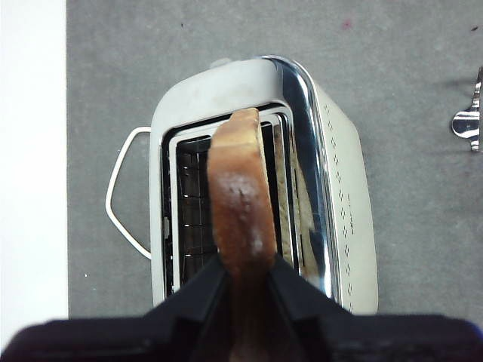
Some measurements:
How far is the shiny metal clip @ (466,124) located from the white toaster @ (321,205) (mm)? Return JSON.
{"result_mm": 219}
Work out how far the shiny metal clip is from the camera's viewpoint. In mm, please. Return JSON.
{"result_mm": 342}
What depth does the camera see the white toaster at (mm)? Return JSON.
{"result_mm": 224}
